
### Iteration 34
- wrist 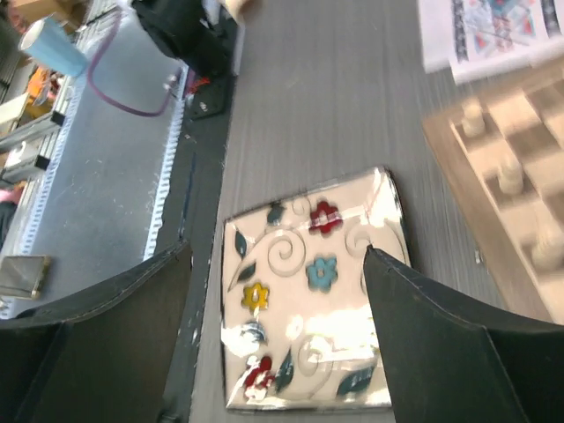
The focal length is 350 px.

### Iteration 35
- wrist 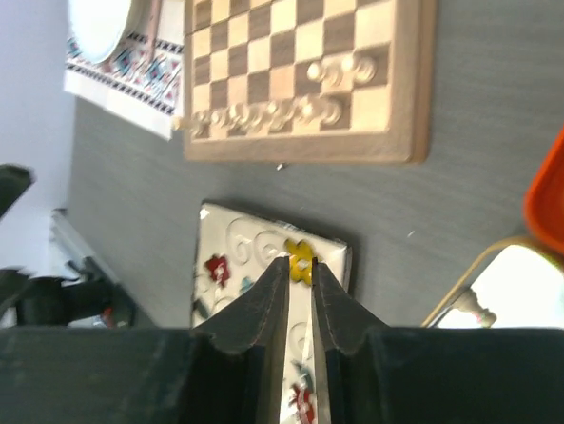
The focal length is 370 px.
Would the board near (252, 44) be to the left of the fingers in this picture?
Yep.
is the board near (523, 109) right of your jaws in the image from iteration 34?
Yep.
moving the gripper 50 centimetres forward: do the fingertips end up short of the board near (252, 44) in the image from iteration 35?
Nope.
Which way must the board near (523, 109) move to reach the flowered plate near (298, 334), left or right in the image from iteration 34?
Left.
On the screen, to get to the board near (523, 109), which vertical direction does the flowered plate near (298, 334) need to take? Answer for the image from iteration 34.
Up.
